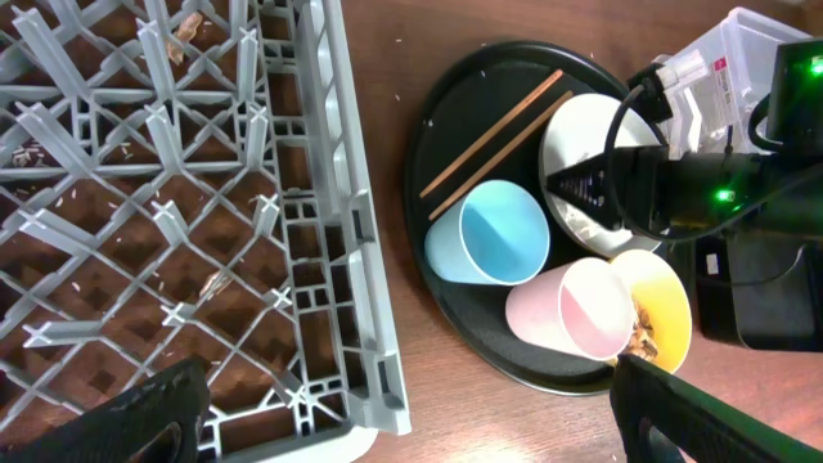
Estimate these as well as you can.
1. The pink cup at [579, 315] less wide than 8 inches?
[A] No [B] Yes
[B]
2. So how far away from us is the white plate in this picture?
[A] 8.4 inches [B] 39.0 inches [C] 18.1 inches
[C]
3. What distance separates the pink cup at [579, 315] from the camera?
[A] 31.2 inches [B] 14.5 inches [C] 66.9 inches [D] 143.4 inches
[B]
